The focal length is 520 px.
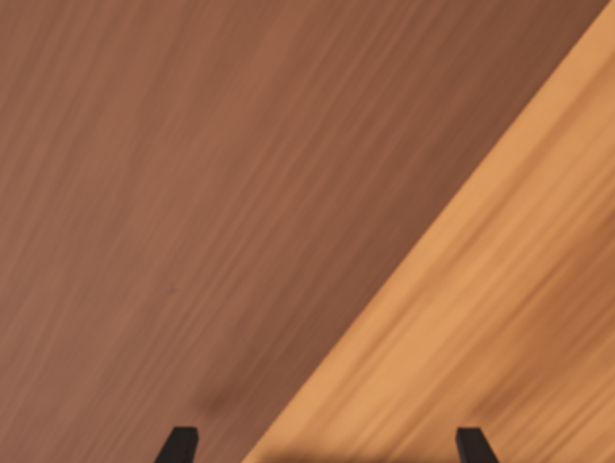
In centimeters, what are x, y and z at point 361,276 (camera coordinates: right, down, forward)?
(1.2, 1.0, 11.2)

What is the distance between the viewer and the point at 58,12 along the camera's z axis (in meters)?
0.099

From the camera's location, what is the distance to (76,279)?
0.378 feet

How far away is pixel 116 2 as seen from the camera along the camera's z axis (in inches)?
3.86

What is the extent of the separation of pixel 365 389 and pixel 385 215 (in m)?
0.042

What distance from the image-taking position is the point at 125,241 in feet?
0.367

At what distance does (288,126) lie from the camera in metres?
0.103

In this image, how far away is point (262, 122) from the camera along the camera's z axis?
0.339ft

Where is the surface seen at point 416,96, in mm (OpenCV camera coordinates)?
(21, -26, 100)

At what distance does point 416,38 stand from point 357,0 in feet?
0.043

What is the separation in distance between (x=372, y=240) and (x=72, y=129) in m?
0.064

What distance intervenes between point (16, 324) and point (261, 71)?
78 millimetres

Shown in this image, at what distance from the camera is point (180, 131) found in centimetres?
10.5

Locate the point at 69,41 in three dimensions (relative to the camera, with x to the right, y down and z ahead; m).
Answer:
(-0.044, -0.036, 0.100)

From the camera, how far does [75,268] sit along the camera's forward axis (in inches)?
4.50

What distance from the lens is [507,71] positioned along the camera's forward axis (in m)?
0.098
